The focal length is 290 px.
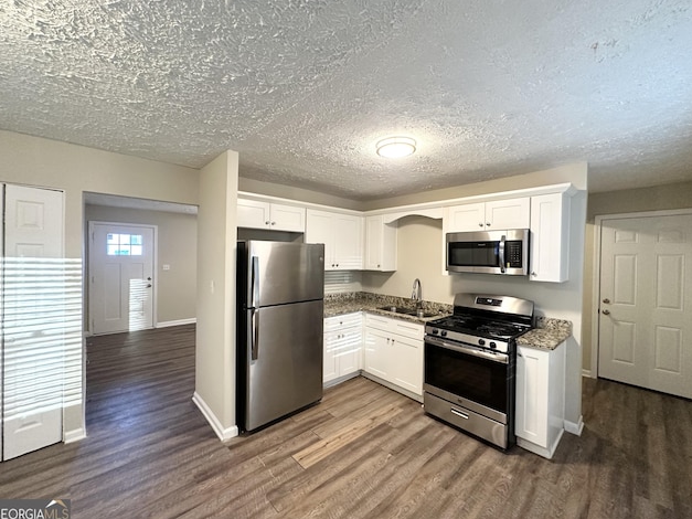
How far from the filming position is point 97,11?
104 centimetres

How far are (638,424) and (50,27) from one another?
192 inches

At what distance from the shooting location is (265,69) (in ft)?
4.44

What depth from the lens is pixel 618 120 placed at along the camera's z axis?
179 cm

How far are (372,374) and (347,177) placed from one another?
238 cm

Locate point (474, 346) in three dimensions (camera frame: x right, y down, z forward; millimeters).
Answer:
(1095, 739, 2500)

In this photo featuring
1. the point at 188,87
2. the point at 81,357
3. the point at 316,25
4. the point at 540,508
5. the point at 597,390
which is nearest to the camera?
the point at 316,25

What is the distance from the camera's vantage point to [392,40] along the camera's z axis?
1.16m

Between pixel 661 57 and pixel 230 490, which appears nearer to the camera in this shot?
pixel 661 57

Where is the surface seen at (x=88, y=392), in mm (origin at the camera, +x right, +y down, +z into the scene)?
(-2837, 1465, 3200)

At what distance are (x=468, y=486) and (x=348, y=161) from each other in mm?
2656

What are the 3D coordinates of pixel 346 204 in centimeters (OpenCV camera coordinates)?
(0, -82, 436)

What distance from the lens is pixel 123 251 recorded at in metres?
5.58

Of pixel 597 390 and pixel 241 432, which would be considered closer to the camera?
pixel 241 432

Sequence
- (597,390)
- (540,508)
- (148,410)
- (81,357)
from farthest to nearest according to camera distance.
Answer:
(597,390) → (148,410) → (81,357) → (540,508)

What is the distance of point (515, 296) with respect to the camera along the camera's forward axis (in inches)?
118

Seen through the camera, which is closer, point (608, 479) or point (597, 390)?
point (608, 479)

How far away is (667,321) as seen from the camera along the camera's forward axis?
334 centimetres

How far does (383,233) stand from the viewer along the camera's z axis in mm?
3938

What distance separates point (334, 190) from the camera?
3.85 meters

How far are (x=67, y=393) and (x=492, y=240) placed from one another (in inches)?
153

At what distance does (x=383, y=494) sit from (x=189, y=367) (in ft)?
10.6

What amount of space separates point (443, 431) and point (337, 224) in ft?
8.25
